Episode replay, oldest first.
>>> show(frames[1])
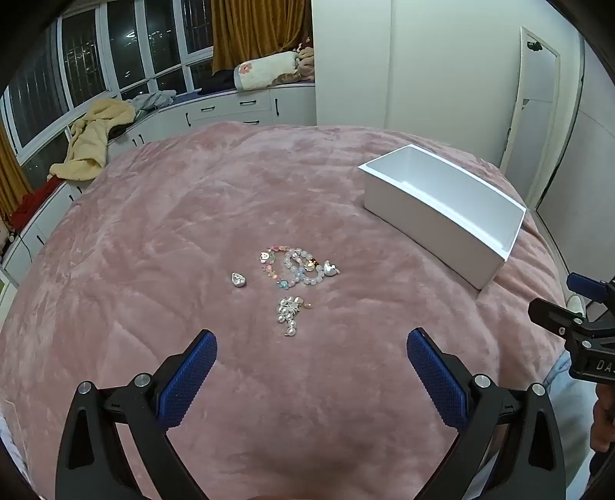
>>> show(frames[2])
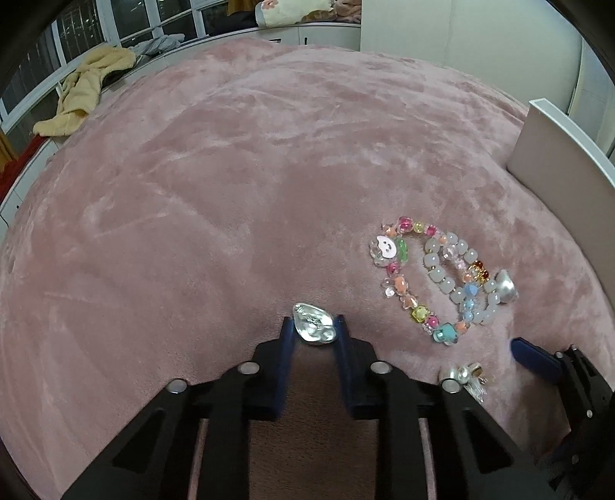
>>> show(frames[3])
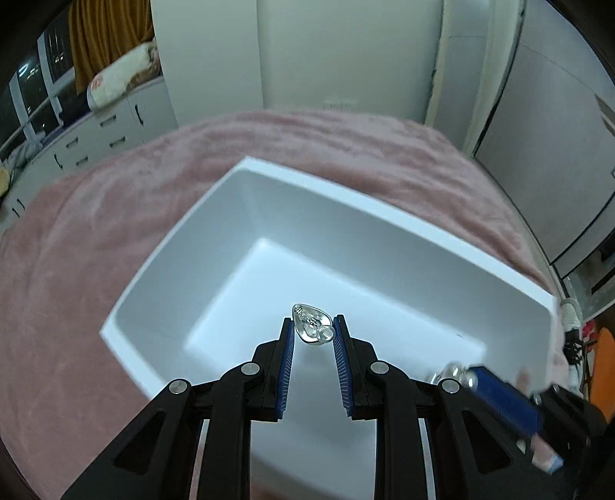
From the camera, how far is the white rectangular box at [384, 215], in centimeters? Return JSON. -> {"answer_cm": 14.7}
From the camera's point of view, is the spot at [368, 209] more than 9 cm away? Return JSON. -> {"answer": true}
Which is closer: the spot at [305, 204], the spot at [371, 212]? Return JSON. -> {"answer": "spot at [371, 212]"}
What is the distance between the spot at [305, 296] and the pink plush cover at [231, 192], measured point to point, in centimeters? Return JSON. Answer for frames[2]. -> {"answer_cm": 8.9}
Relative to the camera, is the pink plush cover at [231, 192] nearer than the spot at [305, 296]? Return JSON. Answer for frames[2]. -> {"answer": false}
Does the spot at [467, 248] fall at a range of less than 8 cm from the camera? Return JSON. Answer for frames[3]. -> {"answer": false}
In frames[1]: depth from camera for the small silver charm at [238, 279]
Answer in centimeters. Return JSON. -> {"answer_cm": 35.1}
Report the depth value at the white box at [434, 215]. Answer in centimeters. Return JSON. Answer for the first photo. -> {"answer_cm": 31.9}
